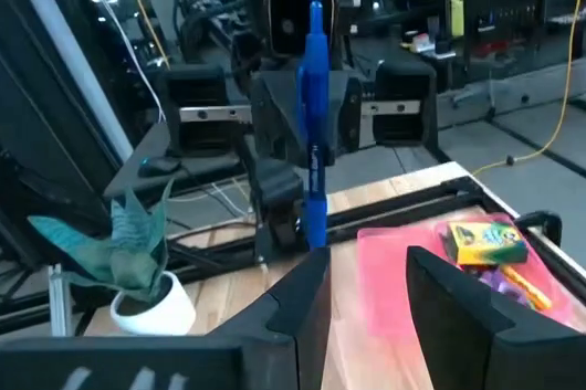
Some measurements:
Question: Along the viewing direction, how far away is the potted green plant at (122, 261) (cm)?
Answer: 44.1 centimetres

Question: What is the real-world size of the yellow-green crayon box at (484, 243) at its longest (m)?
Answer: 0.112 metres

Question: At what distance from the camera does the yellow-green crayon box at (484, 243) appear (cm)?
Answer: 52.3 centimetres

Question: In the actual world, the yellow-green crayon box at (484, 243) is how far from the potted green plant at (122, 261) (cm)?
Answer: 48.9 centimetres

